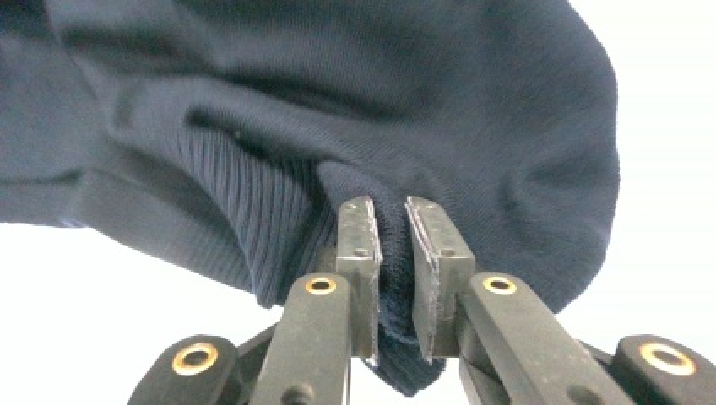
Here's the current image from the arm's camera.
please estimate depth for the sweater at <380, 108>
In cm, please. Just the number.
16.8

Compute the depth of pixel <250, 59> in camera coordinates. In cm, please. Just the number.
16.9

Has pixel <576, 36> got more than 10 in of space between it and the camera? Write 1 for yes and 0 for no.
0

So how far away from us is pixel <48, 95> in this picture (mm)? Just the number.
188

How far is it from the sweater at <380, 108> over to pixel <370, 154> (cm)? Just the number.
3.8

